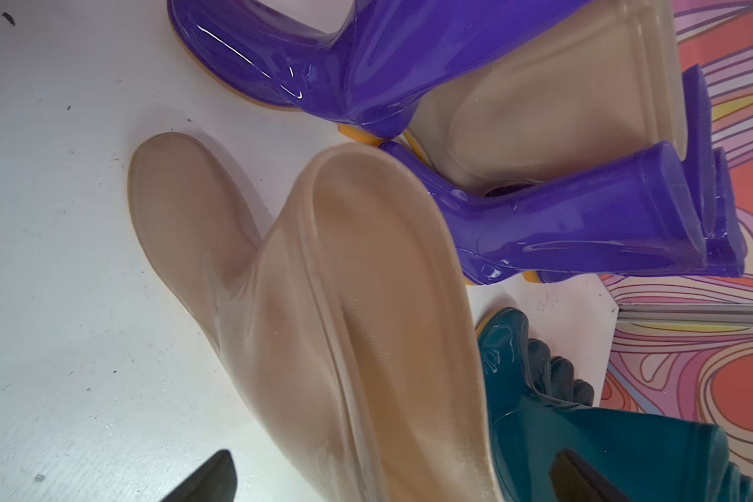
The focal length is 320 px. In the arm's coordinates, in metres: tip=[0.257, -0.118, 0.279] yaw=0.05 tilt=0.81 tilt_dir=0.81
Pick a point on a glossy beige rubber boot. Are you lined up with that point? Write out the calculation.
Glossy beige rubber boot: pixel (334, 317)
Spot straight below the gripper: (383, 463)
Error right in the picture ≈ -0.014 m
Error up in the picture ≈ 0.042 m
Picture right, in the arm's axes = (cos(yaw), sin(yaw)) = (cos(0.05), sin(0.05)) = (0.999, 0.050)
Picture up, in the arm's axes = (-sin(yaw), cos(yaw)) = (-0.050, 0.999)
Move = error right × picture right + error up × picture up = -0.014 × (0.999, 0.050) + 0.042 × (-0.050, 0.999) = (-0.016, 0.041) m
Target = tip + move = (0.257, -0.118) + (-0.016, 0.041) = (0.241, -0.077) m
Length of the move = √((-0.016)² + 0.041²) = 0.044 m
Lined up (within 0.02 m)? 0.044 ≥ 0.02, so no
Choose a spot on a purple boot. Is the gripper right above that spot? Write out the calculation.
Purple boot: pixel (356, 75)
Spot straight below the gripper: (383, 463)
Error right in the picture ≈ 0.077 m, after correcting for the viewing angle (in raw pixels, the point is left of the landing spot)
Error up in the picture ≈ 0.224 m
Picture right, in the arm's axes = (cos(yaw), sin(yaw)) = (cos(0.05), sin(0.05)) = (0.999, 0.050)
Picture up, in the arm's axes = (-sin(yaw), cos(yaw)) = (-0.050, 0.999)
Move = error right × picture right + error up × picture up = 0.077 × (0.999, 0.050) + 0.224 × (-0.050, 0.999) = (0.066, 0.228) m
Target = tip + move = (0.257, -0.118) + (0.066, 0.228) = (0.323, 0.110) m
Length of the move = √(0.066² + 0.228²) = 0.237 m
Lined up (within 0.02 m)? 0.237 ≥ 0.02, so no
